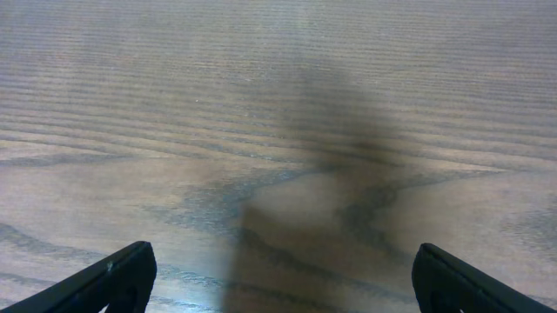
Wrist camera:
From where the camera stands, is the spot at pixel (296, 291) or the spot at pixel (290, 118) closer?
the spot at pixel (296, 291)
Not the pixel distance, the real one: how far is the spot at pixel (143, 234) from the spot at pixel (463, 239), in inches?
around 7.8 inches
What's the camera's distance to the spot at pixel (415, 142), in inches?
around 7.6 inches
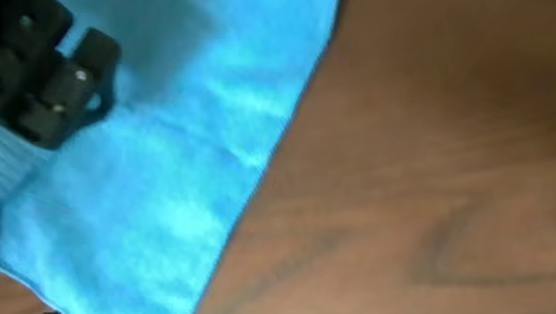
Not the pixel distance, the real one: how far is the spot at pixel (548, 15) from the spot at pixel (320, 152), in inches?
around 6.6 inches
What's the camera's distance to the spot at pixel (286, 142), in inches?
around 13.5 inches
